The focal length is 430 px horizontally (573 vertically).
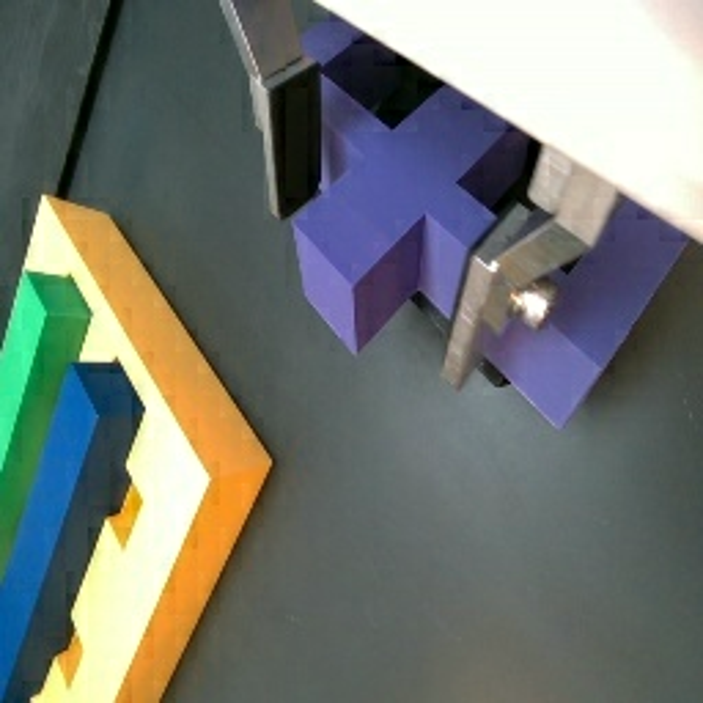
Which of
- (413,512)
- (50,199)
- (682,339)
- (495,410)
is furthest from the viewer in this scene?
(50,199)

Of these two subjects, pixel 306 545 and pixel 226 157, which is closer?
pixel 306 545

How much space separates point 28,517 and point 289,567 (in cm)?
16.5

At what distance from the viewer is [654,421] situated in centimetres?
17.0

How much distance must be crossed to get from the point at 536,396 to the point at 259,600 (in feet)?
0.68

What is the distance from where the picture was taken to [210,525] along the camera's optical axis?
0.24 m

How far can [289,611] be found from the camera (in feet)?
0.86

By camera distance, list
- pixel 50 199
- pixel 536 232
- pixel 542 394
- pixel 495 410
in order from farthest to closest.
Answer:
pixel 50 199 → pixel 495 410 → pixel 542 394 → pixel 536 232

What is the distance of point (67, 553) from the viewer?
0.857ft

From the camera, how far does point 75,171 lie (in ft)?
1.31

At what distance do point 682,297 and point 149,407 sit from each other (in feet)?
0.86

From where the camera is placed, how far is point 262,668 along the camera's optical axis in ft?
0.90

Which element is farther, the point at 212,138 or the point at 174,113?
the point at 174,113

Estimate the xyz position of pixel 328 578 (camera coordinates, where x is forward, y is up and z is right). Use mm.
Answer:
(248, -97, -9)

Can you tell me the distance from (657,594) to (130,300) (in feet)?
1.02

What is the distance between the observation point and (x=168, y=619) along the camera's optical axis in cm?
26.4

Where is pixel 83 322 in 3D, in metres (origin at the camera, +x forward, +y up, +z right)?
(0.280, 0.016, -0.170)

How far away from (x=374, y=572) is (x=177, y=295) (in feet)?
0.68

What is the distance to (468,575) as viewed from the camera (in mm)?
207

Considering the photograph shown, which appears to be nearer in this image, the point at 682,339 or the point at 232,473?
the point at 682,339

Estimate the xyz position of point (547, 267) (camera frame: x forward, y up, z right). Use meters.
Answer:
(0.106, 0.016, 0.051)

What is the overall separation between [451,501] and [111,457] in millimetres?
194

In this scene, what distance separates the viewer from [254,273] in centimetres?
28.1
